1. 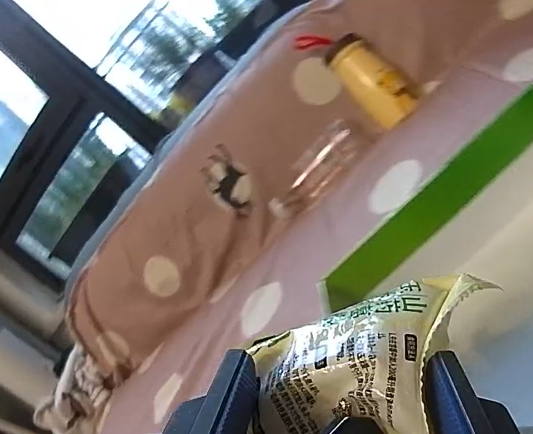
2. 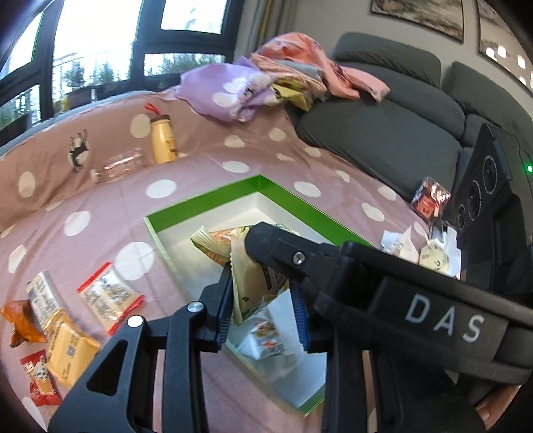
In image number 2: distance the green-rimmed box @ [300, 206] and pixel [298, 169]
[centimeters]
30.4 centimetres
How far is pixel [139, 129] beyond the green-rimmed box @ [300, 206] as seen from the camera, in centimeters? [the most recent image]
14.9 centimetres
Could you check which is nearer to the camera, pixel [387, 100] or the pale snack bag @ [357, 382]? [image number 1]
the pale snack bag @ [357, 382]
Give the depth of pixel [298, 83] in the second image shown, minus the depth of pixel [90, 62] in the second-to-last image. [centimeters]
-66.7 centimetres
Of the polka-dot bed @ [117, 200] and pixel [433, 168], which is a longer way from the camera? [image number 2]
pixel [433, 168]
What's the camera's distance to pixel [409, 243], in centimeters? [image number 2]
31.5 centimetres
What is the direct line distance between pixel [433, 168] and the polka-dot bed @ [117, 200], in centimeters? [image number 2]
92.0 centimetres
